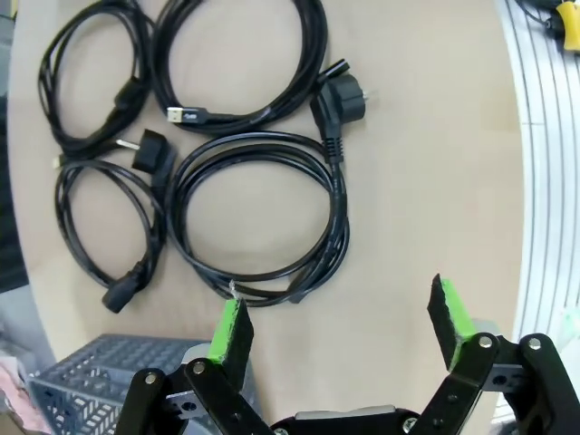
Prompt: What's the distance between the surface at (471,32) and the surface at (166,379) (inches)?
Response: 13.1 in

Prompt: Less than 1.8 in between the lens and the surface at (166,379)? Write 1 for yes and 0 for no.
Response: 0

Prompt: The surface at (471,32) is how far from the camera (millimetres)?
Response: 231 mm

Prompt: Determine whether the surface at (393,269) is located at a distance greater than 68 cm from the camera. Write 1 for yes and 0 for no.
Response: 0

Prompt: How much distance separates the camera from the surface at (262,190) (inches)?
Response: 11.2 in

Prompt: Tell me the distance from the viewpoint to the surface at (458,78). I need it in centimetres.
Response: 24.3 cm

